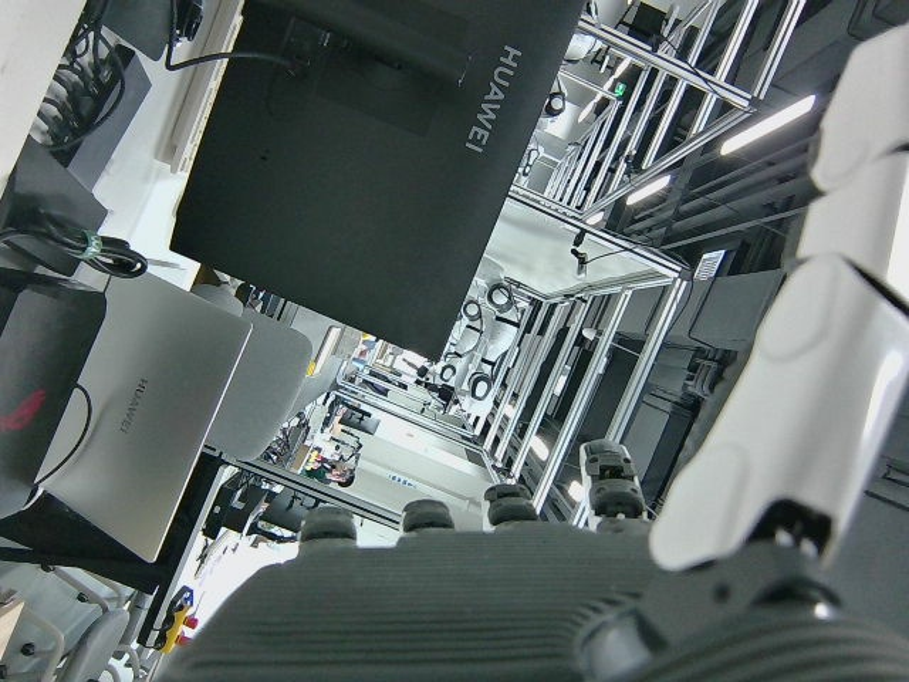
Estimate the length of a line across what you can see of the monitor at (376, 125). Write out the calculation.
Real size ≈ 31.3 cm
Edge pixels: (228, 65), (511, 180)
Size in the image = √((511 − 228)² + (180 − 65)²) = 305 px
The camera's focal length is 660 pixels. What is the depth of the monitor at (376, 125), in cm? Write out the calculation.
Distance = focal length × real size / size in the image = 660 × 31.3 / 305 = 67.7 cm
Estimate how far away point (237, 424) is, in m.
1.874
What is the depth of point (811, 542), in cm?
8.0
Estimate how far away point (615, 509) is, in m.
0.185
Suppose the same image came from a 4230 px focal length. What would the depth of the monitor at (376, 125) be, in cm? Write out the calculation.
Distance = focal length × real size / size in the image = 4230 × 31.3 / 305 = 434.1 cm
